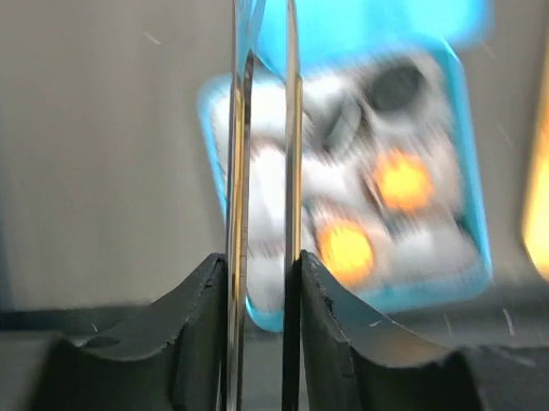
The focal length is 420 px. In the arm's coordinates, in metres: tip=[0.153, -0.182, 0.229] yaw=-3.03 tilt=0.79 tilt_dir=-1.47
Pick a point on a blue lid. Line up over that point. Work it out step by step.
Blue lid: at (367, 2)
Going straight down, the gripper lands at: (262, 212)
Gap right in the picture ≈ 0.087 m
Gap up in the picture ≈ 0.170 m
Picture right, in the arm's axes = (cos(yaw), sin(yaw)) = (cos(-3.03), sin(-3.03)) = (-0.994, -0.111)
Picture up, in the arm's axes = (-sin(yaw), cos(yaw)) = (0.111, -0.994)
Move = gap right × picture right + gap up × picture up = 0.087 × (-0.994, -0.111) + 0.170 × (0.111, -0.994) = (-0.068, -0.179) m
Goal = tip + move = (0.153, -0.182) + (-0.068, -0.179) = (0.085, -0.361) m
Distance to move = √((-0.068)² + (-0.179)²) = 0.191 m
Lined up already (within 0.02 m)? 0.191 ≥ 0.02, so no
